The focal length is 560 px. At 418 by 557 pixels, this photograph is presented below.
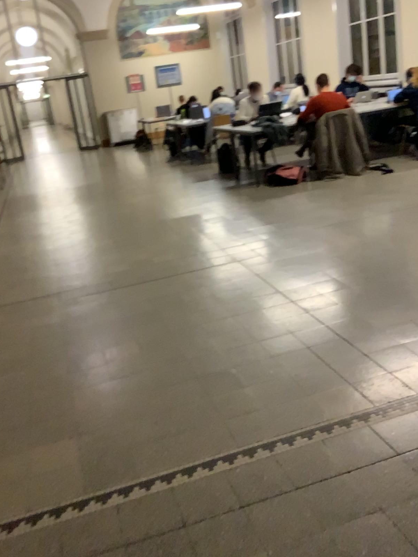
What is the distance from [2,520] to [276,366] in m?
1.38

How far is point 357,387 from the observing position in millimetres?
2494

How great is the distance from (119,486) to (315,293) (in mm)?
1912

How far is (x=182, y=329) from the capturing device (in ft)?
11.0

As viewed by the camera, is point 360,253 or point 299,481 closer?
point 299,481

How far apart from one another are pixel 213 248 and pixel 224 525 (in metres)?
3.09

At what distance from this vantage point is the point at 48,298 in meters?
4.16

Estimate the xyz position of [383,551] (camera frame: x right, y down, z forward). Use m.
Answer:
(0.50, 0.79, 1.67)

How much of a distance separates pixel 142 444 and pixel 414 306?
175cm

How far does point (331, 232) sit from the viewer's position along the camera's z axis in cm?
472

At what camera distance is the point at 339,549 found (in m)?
1.70

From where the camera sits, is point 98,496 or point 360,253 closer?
point 98,496

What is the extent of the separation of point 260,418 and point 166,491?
21.0 inches

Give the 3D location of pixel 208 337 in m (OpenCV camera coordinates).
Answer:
(0.00, 0.33, 3.19)

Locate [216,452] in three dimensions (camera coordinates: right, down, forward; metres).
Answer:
(0.03, 0.67, 2.19)

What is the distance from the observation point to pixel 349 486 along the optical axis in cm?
193

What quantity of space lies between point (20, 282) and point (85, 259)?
0.63 meters

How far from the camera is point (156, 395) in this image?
266 cm

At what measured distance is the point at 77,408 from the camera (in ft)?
8.65

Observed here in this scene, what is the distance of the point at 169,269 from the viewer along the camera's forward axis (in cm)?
442
